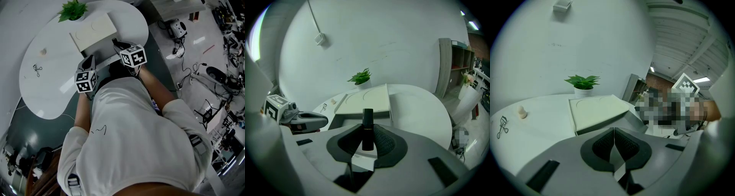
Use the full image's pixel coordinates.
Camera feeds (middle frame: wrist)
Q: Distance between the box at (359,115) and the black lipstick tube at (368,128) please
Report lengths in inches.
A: That's roughly 5.3 in.
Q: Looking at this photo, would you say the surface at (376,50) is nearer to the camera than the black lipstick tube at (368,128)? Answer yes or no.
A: No
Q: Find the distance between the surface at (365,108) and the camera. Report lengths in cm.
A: Depth: 20.6 cm.
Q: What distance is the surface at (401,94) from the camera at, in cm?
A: 29.0 cm, roughly.
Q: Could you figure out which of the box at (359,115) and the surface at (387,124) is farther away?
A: The box at (359,115) sits farther back.
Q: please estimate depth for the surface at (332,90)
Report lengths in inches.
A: It's 25.5 in away.
